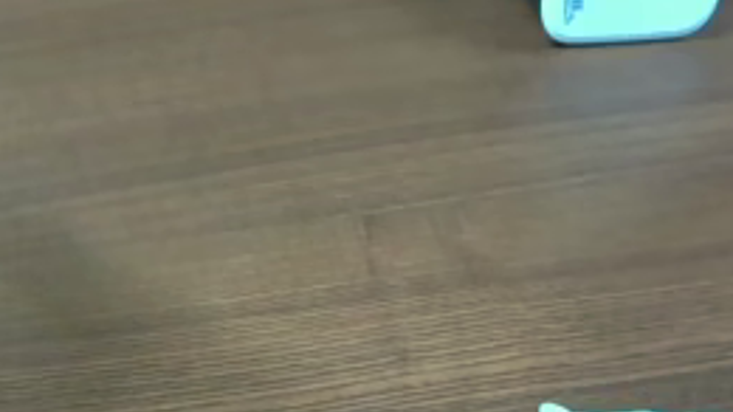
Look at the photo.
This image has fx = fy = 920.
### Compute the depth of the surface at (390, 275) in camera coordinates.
approx. 35.1 centimeters

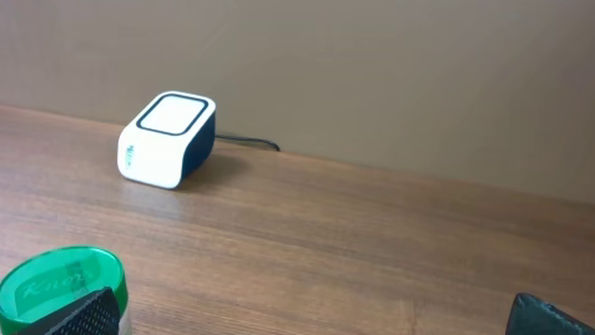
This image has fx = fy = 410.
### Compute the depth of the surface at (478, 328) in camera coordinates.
approx. 34.3 centimeters

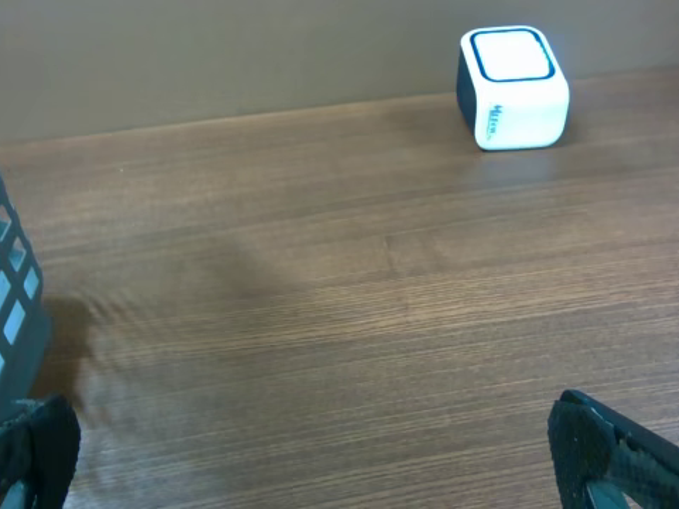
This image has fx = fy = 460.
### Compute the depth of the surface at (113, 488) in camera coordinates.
approx. 22.7 centimeters

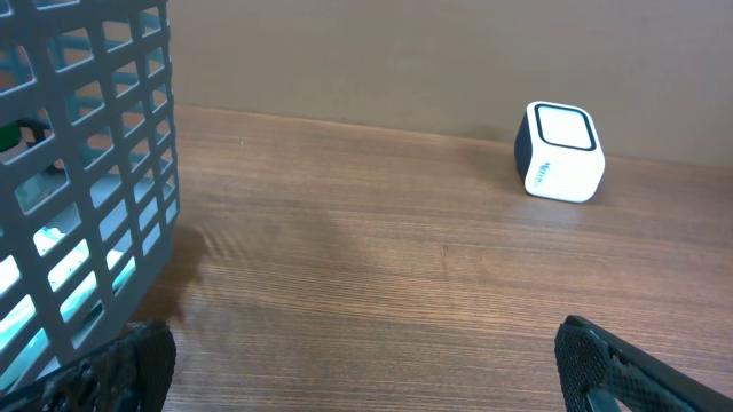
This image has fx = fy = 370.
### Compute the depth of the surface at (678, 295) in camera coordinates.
approx. 35.0 centimeters

